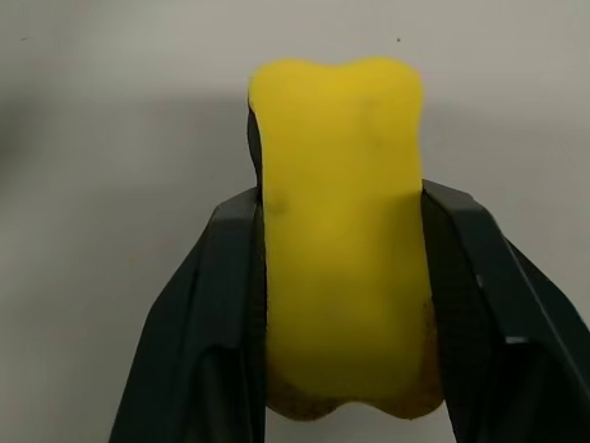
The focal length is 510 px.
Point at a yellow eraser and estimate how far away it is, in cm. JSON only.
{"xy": [341, 235], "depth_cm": 8.5}
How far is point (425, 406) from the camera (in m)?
0.076
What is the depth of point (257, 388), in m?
0.067
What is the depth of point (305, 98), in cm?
10.0
